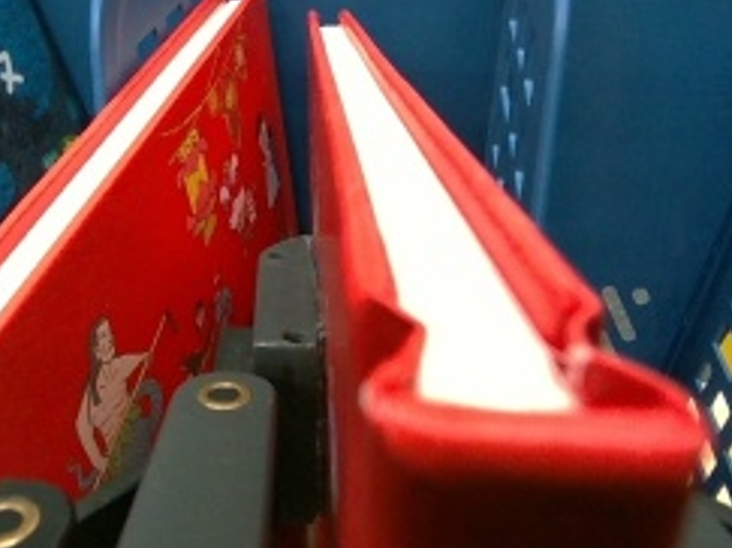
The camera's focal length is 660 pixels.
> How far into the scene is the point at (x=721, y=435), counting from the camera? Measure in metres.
0.229 m.
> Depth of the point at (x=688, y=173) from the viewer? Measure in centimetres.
21.6 cm.
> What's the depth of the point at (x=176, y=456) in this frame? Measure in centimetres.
6.0 cm.
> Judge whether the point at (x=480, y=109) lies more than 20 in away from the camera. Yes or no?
No.
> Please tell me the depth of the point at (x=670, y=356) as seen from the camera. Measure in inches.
10.5 in.
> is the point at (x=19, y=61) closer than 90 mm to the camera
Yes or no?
No.
